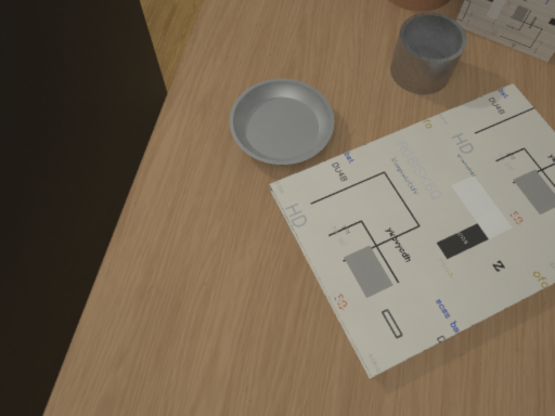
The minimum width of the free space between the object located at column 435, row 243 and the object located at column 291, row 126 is 0.007m.
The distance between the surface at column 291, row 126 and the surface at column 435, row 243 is 0.156m.
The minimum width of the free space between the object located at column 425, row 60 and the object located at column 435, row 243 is 0.026m.
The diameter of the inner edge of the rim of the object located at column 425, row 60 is 0.050m.
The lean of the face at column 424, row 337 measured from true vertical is 90 degrees.
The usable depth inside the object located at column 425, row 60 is 0.036m.
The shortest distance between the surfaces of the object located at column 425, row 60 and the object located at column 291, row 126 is 0.072m.
